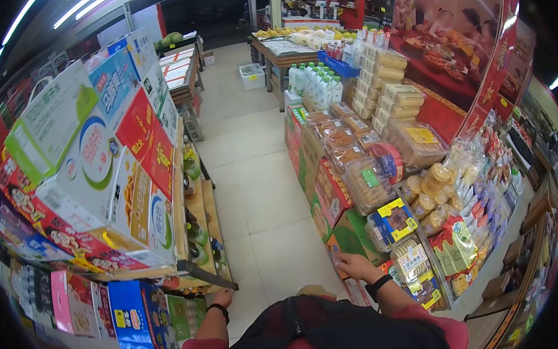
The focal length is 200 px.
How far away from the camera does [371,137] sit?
102.1 cm

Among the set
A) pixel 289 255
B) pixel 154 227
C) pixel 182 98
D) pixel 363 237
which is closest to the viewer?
pixel 154 227

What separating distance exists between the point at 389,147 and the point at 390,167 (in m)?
0.096

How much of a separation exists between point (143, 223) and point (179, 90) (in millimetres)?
1464

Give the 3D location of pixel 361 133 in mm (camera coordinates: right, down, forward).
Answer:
(471, -228, 1040)

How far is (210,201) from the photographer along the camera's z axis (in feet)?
4.871

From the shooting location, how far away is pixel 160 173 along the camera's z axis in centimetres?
69.2

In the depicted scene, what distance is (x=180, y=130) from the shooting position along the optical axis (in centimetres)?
105.1

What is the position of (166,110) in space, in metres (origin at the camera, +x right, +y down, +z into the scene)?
(-0.587, -0.328, 0.862)

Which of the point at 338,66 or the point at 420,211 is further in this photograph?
the point at 338,66

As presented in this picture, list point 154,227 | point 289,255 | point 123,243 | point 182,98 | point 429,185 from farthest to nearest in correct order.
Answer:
point 182,98, point 289,255, point 429,185, point 154,227, point 123,243

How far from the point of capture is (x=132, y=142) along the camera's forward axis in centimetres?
51.8

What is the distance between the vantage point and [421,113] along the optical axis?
35.37 inches

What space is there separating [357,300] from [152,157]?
1.413 metres

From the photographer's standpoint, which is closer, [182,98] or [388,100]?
[388,100]

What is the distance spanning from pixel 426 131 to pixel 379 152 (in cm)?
31.0

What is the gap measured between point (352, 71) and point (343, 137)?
0.518 meters

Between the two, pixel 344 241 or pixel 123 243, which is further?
pixel 344 241

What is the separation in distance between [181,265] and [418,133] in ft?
3.824

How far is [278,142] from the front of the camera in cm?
190.1

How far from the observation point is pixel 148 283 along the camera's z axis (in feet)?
2.053

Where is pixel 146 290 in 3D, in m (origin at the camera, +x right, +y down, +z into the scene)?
(-0.558, 0.500, 0.587)

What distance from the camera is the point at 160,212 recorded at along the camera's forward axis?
0.609 metres
